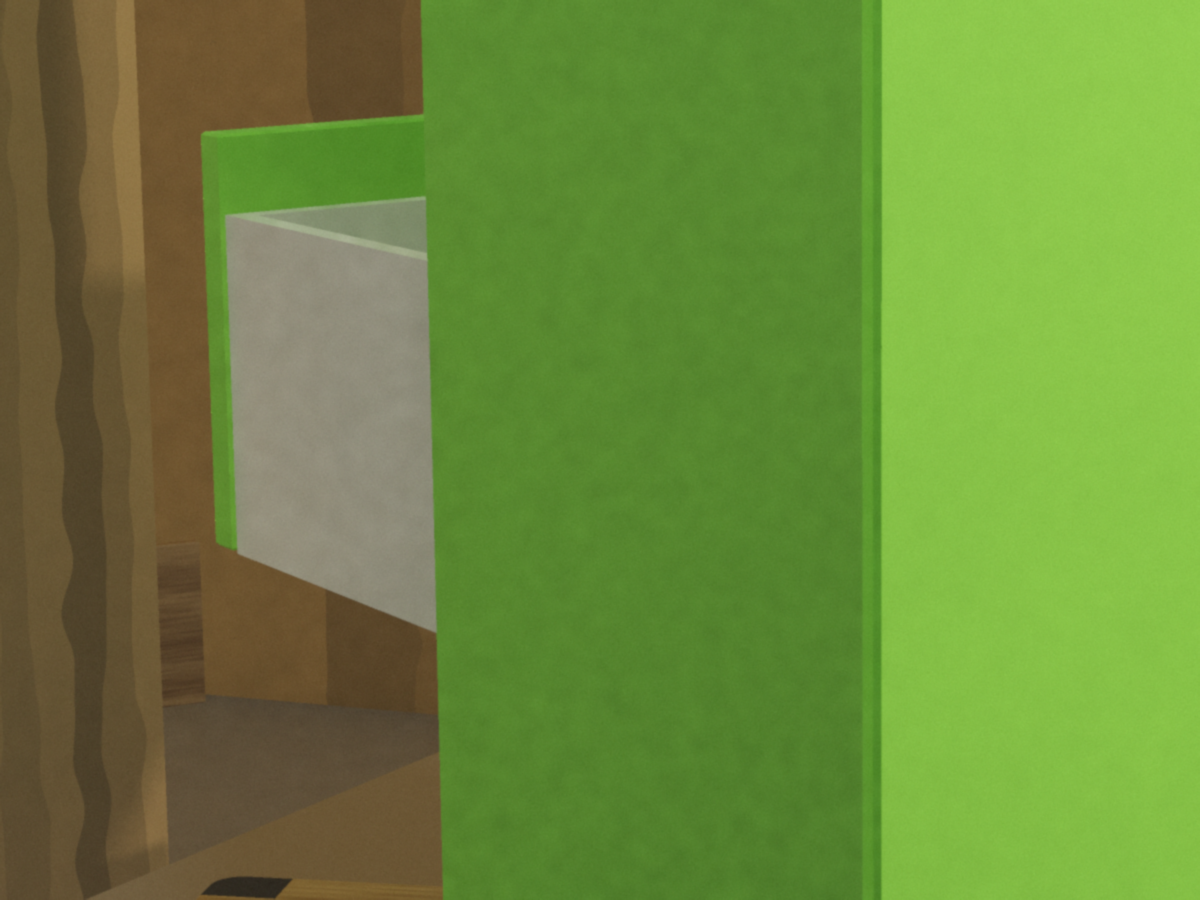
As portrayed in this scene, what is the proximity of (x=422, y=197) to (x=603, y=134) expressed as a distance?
10.63 inches

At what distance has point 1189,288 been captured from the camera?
3.019ft

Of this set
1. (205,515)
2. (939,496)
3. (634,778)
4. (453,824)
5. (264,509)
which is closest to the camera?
(939,496)

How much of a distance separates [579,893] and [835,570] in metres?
0.171

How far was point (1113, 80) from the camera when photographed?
2.938 ft

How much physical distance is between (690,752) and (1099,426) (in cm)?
14.3

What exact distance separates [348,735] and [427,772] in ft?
9.629

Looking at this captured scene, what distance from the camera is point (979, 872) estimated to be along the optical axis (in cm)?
91.3

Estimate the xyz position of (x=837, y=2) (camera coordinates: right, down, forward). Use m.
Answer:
(0.057, -0.108, 0.862)

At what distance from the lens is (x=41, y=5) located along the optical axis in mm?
1545

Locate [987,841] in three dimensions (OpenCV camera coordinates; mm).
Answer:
(99, 100, 913)

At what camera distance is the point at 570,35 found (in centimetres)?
96.6

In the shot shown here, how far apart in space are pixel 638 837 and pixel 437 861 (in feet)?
1.365

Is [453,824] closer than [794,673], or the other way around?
[794,673]

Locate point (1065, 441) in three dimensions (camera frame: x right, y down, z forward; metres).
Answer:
(0.118, -0.002, 0.906)

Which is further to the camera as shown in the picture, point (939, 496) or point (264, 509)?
point (264, 509)

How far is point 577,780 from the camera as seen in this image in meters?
1.010

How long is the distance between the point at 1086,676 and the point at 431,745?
11.439 feet

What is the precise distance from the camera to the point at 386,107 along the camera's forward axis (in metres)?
4.383

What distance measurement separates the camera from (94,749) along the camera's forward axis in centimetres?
162.2

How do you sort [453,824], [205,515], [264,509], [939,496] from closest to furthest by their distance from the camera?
1. [939,496]
2. [453,824]
3. [264,509]
4. [205,515]

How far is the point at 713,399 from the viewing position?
0.928m

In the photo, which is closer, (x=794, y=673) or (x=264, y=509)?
(x=794, y=673)
